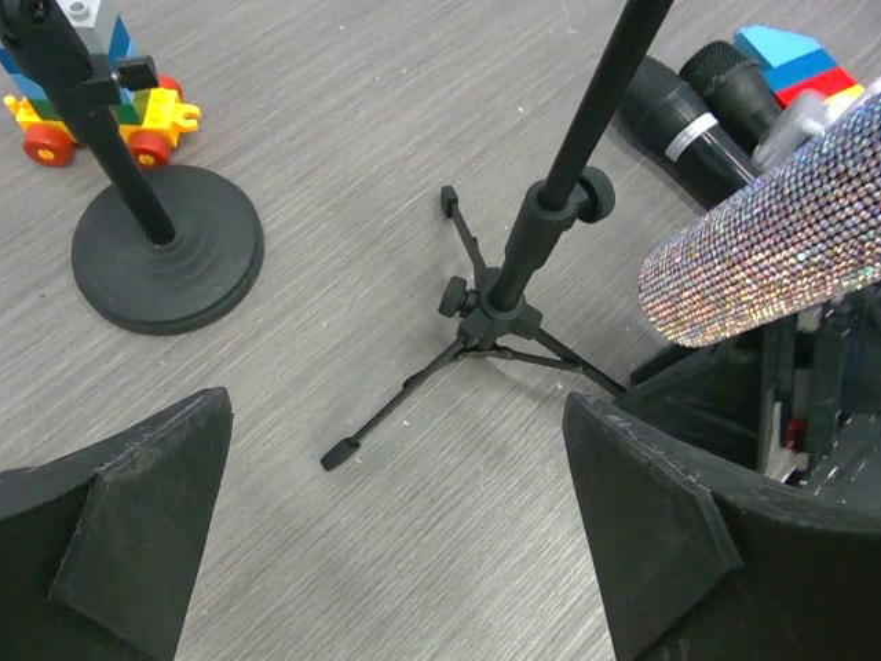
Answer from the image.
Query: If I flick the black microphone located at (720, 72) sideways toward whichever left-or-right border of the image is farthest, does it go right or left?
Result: left
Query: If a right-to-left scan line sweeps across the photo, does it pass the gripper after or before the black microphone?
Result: after
